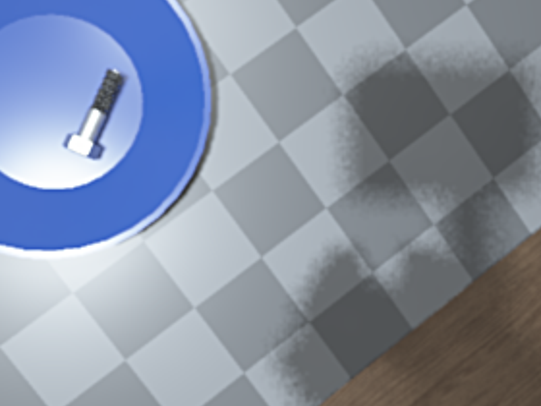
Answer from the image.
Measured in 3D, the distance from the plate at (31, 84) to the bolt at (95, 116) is 3.9 centimetres.
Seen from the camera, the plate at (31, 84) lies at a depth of 35.4 centimetres.
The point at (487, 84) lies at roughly 39.3 centimetres from the camera.
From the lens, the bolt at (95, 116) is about 34.6 centimetres away.
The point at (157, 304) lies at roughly 36.8 centimetres from the camera.
